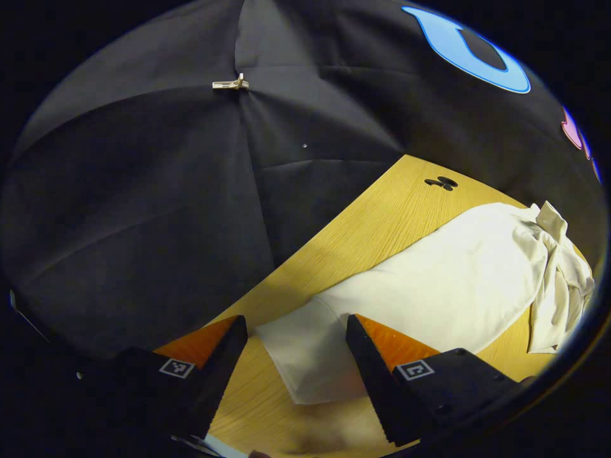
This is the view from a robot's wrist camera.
For this photo, is the wooden table at (363, 222) or pixel (408, 280) closer to the camera?
=> pixel (408, 280)
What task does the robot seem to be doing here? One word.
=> Folding
which is deeper pixel (293, 200) or pixel (244, 147)
=> pixel (293, 200)
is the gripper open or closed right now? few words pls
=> Open, jaws apart
Would you say pixel (339, 294) lies more than 8 centimeters from where the camera is?
=> yes
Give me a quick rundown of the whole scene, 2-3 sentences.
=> A wrist camera looks down past two black gripper fingers with orange pads at a light wood-grain table. A cream or white piece of fabric lies stretched across the table, bunched up at its far right end. Black cloth hangs behind the table, with a small metal clip on it and part of a blue graphic at the top right.
